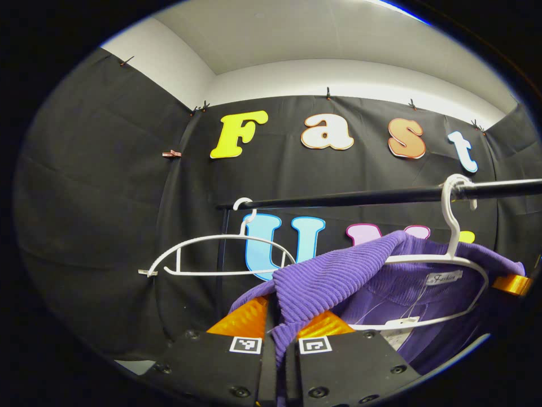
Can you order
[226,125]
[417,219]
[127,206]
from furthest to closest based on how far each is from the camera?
[226,125]
[127,206]
[417,219]

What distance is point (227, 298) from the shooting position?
68.7 centimetres

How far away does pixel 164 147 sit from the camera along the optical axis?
0.89 meters

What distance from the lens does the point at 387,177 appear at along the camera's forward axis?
2.019ft

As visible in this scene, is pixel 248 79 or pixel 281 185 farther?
pixel 248 79

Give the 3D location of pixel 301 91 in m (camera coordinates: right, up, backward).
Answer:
(0.187, 0.832, -0.956)

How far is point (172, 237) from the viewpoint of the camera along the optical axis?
0.82m

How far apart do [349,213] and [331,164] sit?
0.24 metres

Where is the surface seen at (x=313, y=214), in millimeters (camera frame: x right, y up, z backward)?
(159, -47, -670)

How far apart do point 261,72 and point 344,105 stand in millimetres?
926

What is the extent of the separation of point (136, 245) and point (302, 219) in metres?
0.81

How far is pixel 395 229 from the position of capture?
55.1 centimetres

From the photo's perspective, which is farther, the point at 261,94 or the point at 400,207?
the point at 261,94

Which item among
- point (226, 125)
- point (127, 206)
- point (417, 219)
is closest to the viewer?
point (417, 219)

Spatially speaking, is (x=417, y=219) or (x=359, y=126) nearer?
(x=417, y=219)

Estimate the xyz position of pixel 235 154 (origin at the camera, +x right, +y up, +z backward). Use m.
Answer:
(-0.177, 0.271, -0.844)

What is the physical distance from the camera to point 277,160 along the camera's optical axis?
774mm

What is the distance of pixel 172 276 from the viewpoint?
2.552ft

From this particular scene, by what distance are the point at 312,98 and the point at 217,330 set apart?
3.606 feet

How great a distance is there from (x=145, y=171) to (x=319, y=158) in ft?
2.86

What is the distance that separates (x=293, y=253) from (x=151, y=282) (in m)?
0.77

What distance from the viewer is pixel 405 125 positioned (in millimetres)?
624

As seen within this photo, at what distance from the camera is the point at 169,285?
76.7 centimetres
